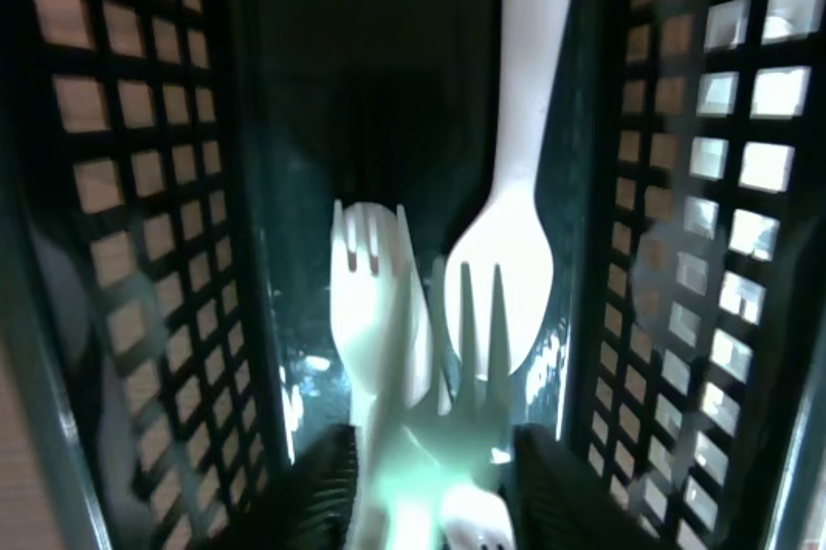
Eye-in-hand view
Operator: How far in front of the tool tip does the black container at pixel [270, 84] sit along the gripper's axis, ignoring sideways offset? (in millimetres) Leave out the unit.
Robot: 75
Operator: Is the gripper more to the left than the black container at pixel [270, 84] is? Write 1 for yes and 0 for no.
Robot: 0
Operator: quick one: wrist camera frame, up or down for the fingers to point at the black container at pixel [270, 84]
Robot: up
